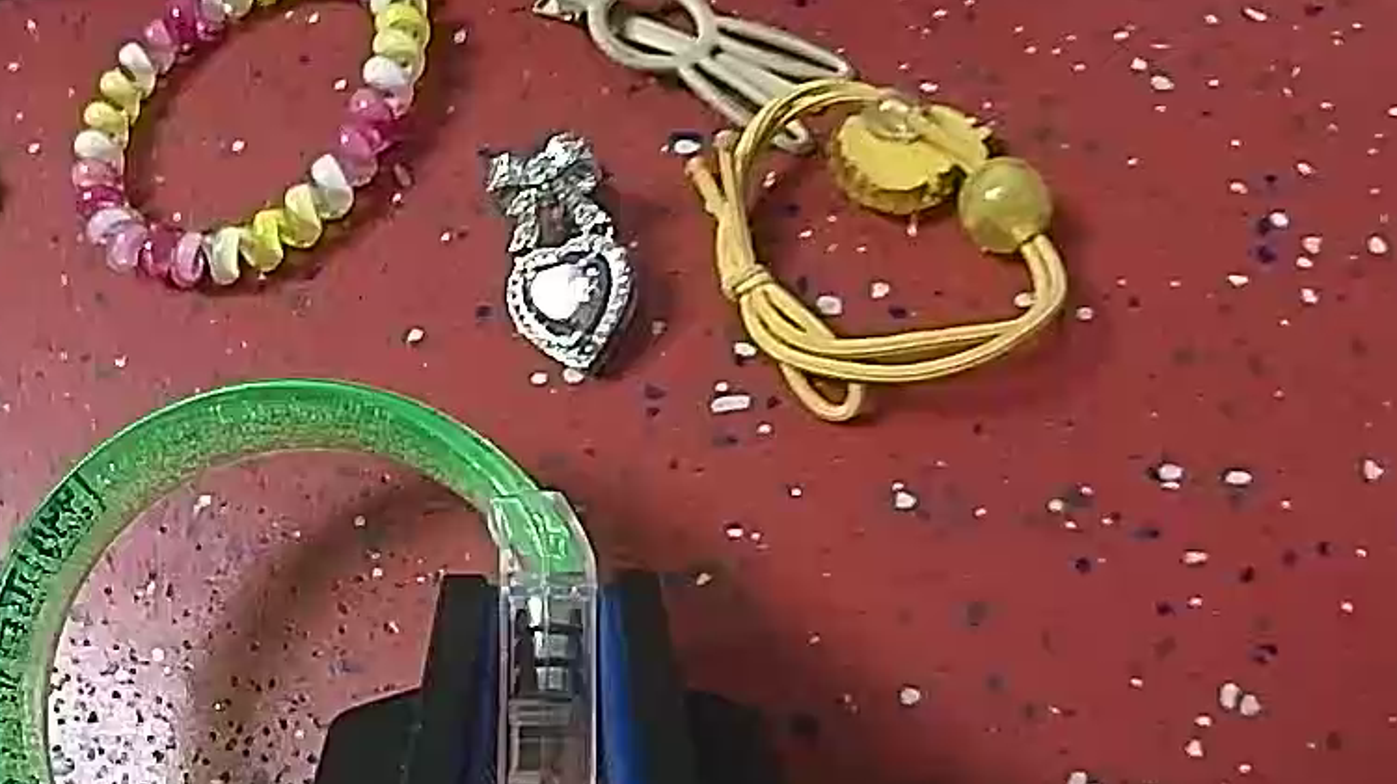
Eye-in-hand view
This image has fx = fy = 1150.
[request] What size is the silver brooch @ (572, 274) along its longest edge (mm)? Return JSON.
[reply] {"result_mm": 32}
[request] Can I get the width of the silver brooch @ (572, 274) (mm)? Return JSON.
[reply] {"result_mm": 16}
[request] How far is the silver brooch @ (572, 274) from where the picture was taken (mm)? Return JSON.
[reply] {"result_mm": 160}
